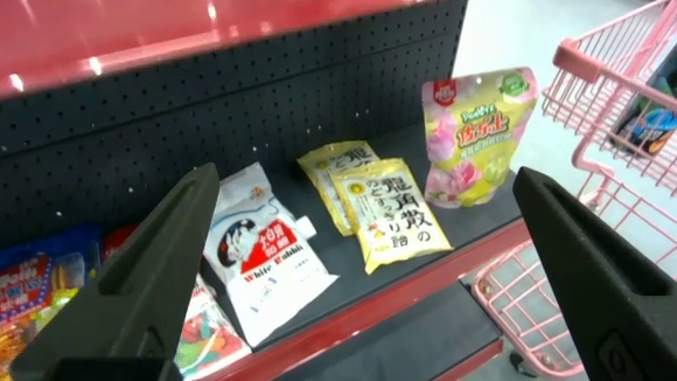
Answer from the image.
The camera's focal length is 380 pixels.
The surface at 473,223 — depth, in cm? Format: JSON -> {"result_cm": 57.8}
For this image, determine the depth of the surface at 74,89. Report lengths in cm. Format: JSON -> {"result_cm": 44.9}
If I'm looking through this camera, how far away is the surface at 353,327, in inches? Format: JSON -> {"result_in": 19.9}
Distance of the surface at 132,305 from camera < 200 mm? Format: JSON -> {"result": true}
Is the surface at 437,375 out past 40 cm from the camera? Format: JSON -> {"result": true}
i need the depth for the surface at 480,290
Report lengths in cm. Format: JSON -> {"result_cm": 91.6}
